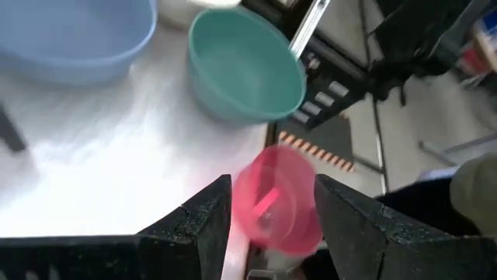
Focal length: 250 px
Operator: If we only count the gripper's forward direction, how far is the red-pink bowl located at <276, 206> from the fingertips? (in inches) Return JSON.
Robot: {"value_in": 6.9}
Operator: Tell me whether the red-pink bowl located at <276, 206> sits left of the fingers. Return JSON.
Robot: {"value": false}
